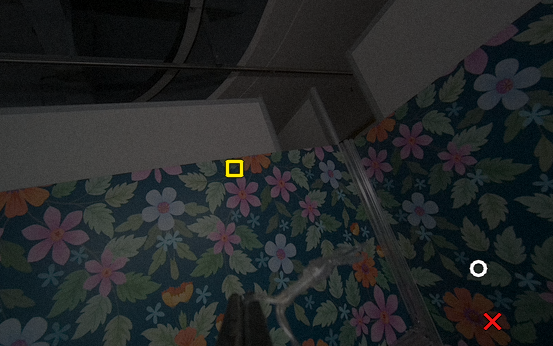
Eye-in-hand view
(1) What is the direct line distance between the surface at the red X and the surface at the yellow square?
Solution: ~26.1 in
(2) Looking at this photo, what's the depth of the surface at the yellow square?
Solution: ~23.6 in
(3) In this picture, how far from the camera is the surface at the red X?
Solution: ~22.7 in
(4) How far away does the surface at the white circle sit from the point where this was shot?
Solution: ~22.8 in
